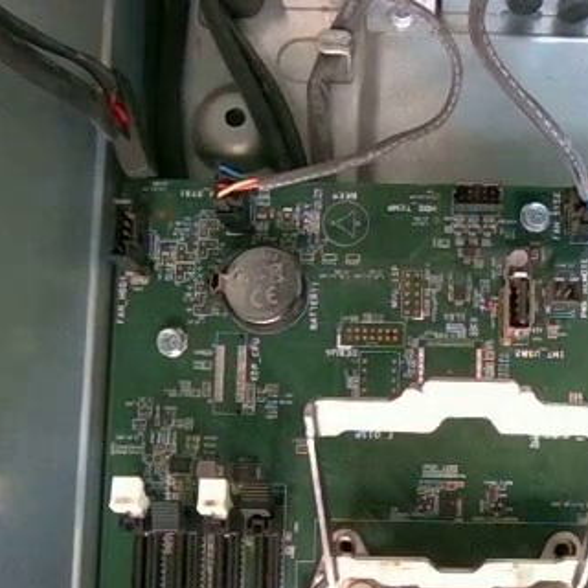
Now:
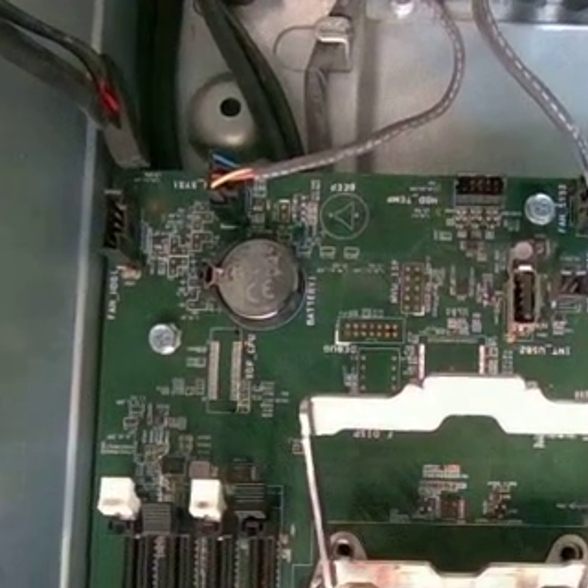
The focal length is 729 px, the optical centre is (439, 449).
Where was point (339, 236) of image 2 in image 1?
[340, 243]
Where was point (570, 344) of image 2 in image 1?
[564, 348]
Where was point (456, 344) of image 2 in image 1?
[454, 348]
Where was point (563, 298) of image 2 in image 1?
[557, 304]
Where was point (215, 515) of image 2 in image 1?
[222, 513]
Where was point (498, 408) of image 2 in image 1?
[494, 411]
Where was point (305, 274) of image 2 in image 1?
[308, 280]
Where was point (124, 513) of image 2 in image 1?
[133, 511]
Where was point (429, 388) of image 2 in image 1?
[427, 392]
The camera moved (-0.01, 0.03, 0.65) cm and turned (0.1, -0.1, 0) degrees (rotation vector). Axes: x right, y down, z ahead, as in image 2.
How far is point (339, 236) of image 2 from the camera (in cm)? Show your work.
Match in image 1: (340, 243)
Lens distortion: small
Without the rotation = (340, 243) rotated by (-0.1, 0.1, 0) degrees = (341, 244)
Parallax in y = 244 - 236 = 8 px, too small to triangulate
Depth ~ 18.6 cm
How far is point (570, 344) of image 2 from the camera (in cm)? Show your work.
Match in image 1: (564, 348)
Lens distortion: small
Without the rotation = (564, 348) rotated by (-0.1, 0.1, 0) degrees = (565, 349)
Parallax in x = 565 - 570 = -5 px, too small to triangulate
Depth ~ 18.4 cm
